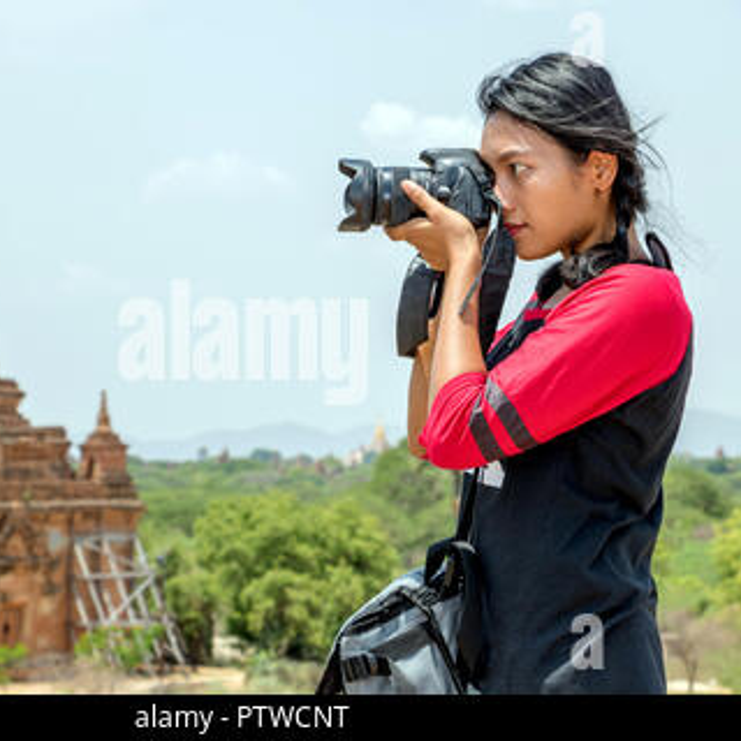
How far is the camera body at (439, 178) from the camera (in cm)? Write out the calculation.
Edges: (343, 191), (494, 186)
Real span ≈ 26.8 cm
Apparent span = √((494 - 343)² + (191 - 186)²) = 151 px
Focal length ≈ 1410 px
Depth = focal length · real span / apparent span = 1410 · 26.8 / 151 = 250.3 cm
